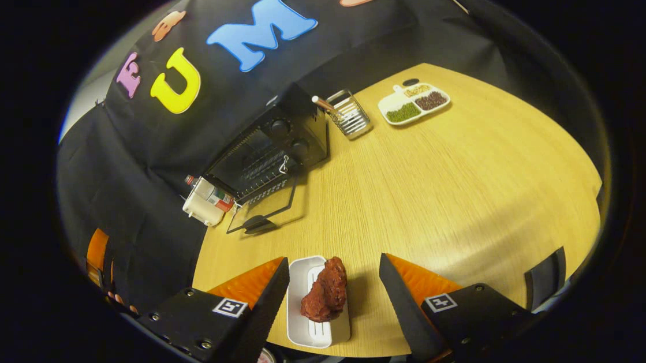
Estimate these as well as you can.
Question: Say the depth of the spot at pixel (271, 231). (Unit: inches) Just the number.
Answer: 15.6

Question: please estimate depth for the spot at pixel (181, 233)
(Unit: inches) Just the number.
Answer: 36.7

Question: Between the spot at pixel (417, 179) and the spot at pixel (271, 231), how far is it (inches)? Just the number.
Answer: 12.8

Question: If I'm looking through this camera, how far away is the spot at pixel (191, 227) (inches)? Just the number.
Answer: 37.5

